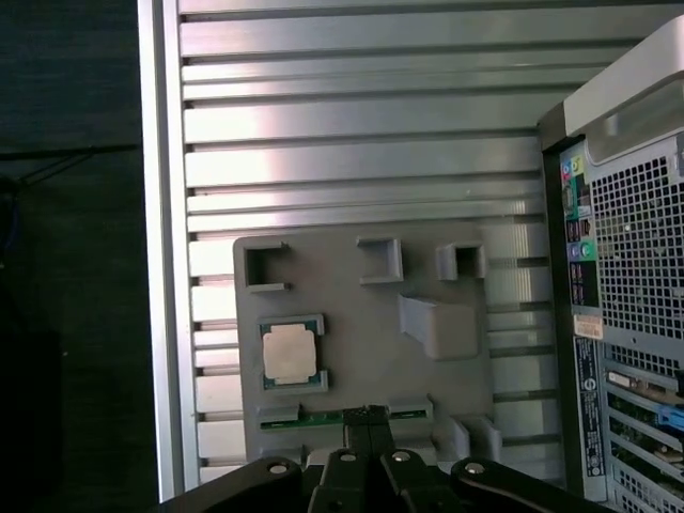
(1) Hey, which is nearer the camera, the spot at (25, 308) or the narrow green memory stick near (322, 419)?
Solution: The narrow green memory stick near (322, 419) is closer.
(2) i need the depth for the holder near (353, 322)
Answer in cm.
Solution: Around 37.0 cm.
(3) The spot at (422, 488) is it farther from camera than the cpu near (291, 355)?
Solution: No.
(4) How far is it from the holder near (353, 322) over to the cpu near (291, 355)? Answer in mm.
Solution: About 60 mm.
